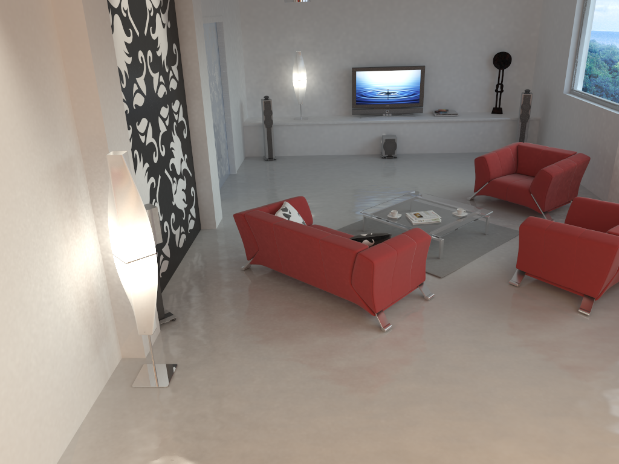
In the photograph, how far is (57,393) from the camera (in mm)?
3415

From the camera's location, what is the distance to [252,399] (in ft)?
12.8

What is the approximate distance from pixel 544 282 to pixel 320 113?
20.8ft

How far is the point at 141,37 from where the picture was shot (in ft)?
16.2

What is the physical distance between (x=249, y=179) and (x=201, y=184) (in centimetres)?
226

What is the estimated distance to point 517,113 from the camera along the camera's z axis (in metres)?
10.2

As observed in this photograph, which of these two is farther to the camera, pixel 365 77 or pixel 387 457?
pixel 365 77

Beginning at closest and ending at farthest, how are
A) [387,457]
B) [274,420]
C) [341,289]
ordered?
[387,457] < [274,420] < [341,289]

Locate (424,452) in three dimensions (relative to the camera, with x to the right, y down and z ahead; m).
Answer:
(0.72, 1.39, 3.38)

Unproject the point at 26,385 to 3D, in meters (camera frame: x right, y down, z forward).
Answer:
(-1.62, 0.88, 3.08)

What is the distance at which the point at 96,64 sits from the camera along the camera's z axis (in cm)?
356

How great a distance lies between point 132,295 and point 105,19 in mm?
1927

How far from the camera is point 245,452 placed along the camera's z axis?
3429 mm

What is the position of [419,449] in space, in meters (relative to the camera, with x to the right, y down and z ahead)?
(0.70, 1.38, 3.41)

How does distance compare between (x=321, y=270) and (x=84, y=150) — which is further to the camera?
(x=321, y=270)

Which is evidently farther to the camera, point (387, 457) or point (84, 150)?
point (84, 150)

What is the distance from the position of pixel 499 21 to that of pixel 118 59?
779 cm

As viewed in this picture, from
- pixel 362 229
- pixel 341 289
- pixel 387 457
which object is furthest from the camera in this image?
pixel 362 229

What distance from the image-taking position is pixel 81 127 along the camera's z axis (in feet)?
12.1

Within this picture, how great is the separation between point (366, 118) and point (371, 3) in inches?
81.0

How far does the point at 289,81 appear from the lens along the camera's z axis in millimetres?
10409

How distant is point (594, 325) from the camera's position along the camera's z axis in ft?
15.2

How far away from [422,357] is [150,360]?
221 centimetres
